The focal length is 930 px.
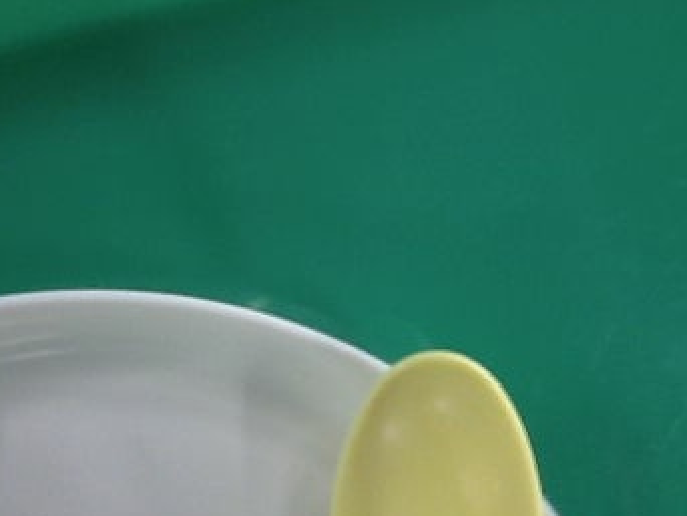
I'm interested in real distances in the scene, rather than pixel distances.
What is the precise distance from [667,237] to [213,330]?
0.09m

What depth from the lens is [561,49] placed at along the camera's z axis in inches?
6.71

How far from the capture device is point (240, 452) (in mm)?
163

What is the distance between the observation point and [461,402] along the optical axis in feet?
0.47

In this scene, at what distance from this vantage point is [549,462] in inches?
6.79

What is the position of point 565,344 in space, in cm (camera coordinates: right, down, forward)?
(4.1, 1.6, 17.3)

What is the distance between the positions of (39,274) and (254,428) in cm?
4.6

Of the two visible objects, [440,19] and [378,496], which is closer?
[378,496]

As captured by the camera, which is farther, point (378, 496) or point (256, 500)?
point (256, 500)

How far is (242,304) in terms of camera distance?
0.551 feet

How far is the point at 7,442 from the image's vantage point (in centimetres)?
16.1

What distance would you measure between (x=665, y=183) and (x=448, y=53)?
0.155 ft

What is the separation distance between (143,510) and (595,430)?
8.4 cm

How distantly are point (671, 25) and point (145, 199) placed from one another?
10.1 centimetres

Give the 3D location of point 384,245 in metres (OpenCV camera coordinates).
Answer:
(0.008, -0.002, 0.170)

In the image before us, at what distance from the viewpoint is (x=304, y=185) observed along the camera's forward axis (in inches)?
6.63

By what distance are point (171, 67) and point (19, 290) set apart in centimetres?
4.7

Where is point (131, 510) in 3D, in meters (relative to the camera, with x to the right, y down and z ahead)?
(-0.037, 0.044, 0.163)

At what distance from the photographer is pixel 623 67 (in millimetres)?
172

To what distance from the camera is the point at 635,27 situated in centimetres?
17.1
